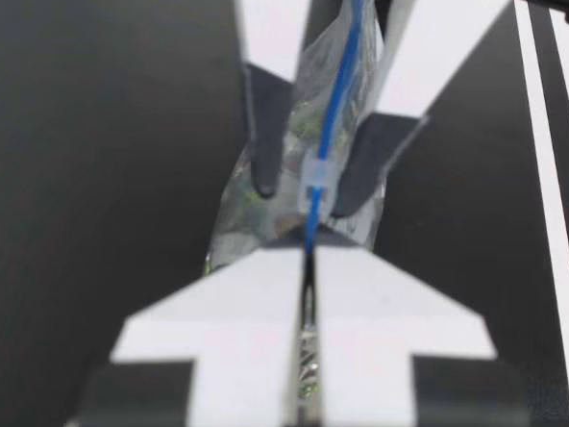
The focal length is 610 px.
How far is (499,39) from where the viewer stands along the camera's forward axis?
47.4cm

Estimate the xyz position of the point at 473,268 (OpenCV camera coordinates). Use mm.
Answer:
(104, 30, 335)

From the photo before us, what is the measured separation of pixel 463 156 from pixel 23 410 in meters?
0.285

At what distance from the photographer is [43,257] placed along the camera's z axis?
0.319 meters

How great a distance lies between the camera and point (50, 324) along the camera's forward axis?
0.296 metres

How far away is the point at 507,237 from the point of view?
35.1cm

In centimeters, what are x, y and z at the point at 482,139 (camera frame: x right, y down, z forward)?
(13.0, -4.9, 40.1)

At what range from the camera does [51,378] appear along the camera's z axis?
0.280 metres

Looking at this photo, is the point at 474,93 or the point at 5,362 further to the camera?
the point at 474,93

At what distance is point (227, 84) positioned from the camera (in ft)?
1.362

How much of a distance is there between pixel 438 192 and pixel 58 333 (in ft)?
0.737

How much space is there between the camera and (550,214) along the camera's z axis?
36.3 centimetres

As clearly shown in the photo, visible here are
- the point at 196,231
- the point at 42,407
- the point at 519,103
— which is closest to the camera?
the point at 42,407

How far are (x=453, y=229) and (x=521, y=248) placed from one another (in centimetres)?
4.0

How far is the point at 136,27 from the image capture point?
446 millimetres

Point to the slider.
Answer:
(319,182)

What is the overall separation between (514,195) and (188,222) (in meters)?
0.197

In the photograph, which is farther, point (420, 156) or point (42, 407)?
point (420, 156)
